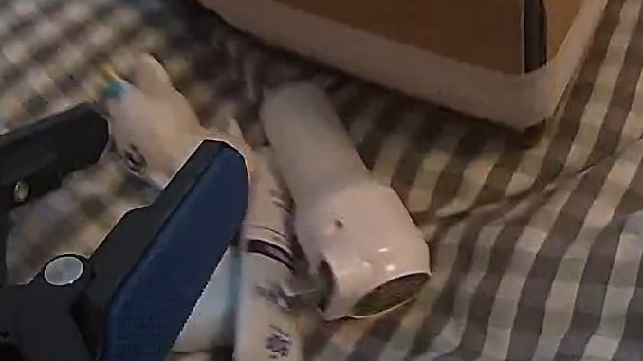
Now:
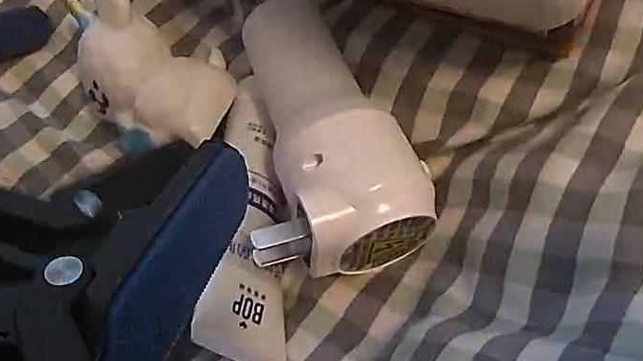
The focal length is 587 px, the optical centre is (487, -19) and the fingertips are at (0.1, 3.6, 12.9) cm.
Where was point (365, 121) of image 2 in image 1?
[373, 194]
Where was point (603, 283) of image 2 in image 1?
[567, 327]
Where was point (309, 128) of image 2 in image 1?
[329, 199]
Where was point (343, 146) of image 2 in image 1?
[357, 215]
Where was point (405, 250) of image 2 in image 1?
[403, 300]
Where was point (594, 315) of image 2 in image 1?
[560, 351]
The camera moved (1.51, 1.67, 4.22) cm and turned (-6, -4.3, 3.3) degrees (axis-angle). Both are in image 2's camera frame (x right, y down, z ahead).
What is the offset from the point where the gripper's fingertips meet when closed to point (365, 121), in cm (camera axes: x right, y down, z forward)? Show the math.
In image 1: (373, 194)
Lens distortion: large, but it has little effect on this depth
With the camera's turn undone = (373, 194) rotated by (6, 4.3, -3.3) degrees = (431, 130)
Parallax in x = 431 − 365 = 66 px
Pixels from centre = 431 − 487 = -56 px
Depth = (focal length × move right − pixels from centre × move ahead) ÷ parallax = (587 × 1.51 − (-56) × 4.22) ÷ 66 = (886.37 − (-236.32)) ÷ 66 = 1122.69 ÷ 66 = 17.0 cm
Right of the camera ≈ -3.7 cm
Down from the camera ≈ 4.2 cm
Offset = (right, down, depth) − fingertips = (-3.7, 4.2, 17.0) − (0.1, 3.6, 12.9) = (-3.8, 0.6, 4.1) cm
Between the fingers? no
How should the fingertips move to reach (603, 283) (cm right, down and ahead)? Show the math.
In image 1: (567, 327)
Lens distortion: too large to triangulate
Estimated depth ≈ 13.4 cm
Right of the camera ≈ 3.0 cm
Down from the camera ≈ 7.8 cm
Offset = (right, down, depth) − fingertips = (3.0, 7.8, 13.4) − (0.1, 3.6, 12.9) = (2.9, 4.2, 0.5) cm
Between the fingers? no
